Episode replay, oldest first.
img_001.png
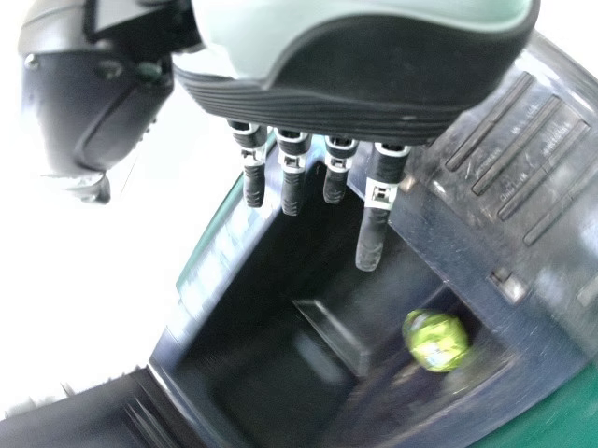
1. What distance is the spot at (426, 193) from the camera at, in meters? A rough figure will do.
0.17 m
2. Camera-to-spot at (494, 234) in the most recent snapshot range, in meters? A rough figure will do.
0.15 m
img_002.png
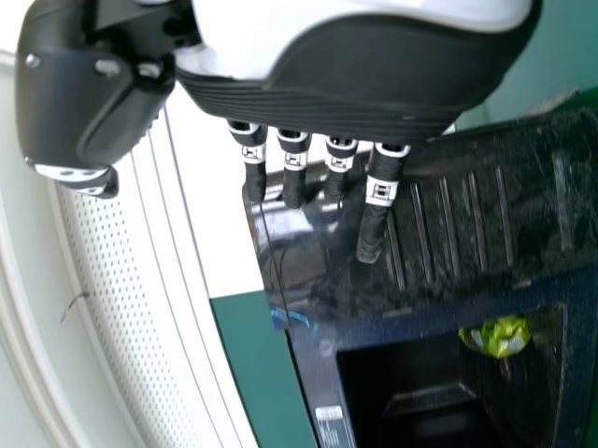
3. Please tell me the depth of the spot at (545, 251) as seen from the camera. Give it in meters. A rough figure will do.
0.20 m
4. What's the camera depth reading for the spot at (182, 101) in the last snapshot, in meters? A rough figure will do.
0.65 m
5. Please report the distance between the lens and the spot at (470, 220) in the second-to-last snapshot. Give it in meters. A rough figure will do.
0.16 m
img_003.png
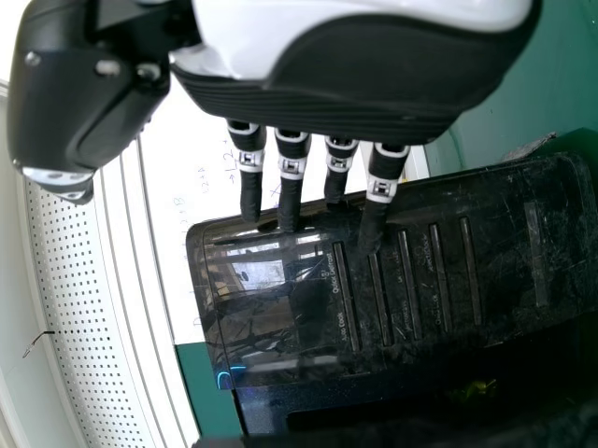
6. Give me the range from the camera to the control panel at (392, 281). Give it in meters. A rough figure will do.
0.19 m
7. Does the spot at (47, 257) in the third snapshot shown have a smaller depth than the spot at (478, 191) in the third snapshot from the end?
no
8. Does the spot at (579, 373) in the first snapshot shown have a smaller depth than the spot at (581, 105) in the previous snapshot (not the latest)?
yes
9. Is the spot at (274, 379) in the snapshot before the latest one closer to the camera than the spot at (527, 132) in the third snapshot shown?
no
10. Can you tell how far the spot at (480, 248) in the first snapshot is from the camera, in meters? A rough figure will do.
0.16 m
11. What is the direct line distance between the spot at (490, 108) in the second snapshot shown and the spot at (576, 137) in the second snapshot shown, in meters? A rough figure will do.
0.26 m
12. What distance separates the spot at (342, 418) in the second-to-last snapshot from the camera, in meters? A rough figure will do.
0.26 m
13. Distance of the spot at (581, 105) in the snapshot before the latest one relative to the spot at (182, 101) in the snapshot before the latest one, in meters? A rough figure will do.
0.67 m
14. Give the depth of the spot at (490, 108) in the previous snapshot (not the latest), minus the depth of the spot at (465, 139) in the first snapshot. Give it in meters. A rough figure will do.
0.27 m
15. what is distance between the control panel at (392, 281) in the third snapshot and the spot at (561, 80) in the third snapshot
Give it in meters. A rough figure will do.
0.19 m
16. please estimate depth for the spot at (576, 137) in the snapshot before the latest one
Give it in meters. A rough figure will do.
0.19 m
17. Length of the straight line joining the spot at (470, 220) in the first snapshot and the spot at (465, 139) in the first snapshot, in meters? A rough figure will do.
0.04 m
